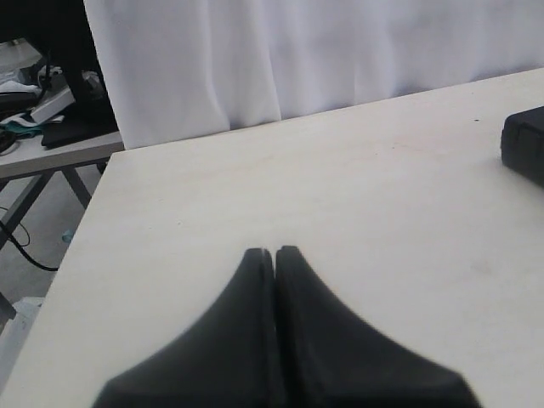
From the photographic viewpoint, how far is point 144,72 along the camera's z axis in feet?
2.070

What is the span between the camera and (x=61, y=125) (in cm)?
79.0

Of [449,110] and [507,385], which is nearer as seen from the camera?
[507,385]

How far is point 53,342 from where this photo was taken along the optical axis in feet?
1.196

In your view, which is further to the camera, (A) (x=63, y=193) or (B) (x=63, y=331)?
(A) (x=63, y=193)

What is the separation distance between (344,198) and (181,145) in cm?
31.1

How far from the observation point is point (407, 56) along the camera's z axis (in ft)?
2.235

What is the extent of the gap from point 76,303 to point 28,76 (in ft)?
2.947

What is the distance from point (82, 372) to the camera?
1.094 feet

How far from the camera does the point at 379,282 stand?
14.17 inches

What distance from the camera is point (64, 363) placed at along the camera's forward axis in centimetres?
34.4

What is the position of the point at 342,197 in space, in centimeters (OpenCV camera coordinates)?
(8.2, 1.4, 47.6)

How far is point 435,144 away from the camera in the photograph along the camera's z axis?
543 millimetres

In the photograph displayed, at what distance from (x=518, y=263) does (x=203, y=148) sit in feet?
1.475

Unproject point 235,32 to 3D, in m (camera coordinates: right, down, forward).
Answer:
(-0.052, -0.223, 0.616)

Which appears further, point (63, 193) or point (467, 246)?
point (63, 193)

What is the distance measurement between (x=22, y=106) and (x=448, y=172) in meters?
0.857
